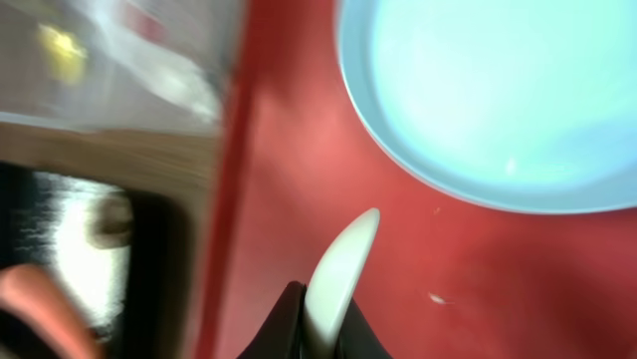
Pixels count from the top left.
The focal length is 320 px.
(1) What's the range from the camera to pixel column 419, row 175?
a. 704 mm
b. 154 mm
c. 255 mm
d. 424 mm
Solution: b
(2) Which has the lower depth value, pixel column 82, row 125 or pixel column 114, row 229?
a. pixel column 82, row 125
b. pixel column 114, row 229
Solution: b
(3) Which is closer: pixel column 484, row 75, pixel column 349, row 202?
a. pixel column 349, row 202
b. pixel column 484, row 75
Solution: b
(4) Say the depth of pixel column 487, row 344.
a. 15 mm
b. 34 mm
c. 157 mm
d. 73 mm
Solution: c
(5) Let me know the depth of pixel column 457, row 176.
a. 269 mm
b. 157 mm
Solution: b
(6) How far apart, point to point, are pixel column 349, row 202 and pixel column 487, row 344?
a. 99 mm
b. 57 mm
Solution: a
